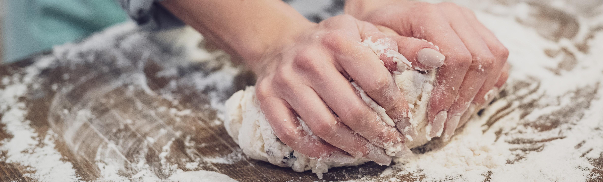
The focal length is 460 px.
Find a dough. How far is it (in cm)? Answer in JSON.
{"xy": [284, 156], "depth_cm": 38.8}
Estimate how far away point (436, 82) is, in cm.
38.1
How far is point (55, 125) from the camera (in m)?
0.470
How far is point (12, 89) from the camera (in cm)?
52.8
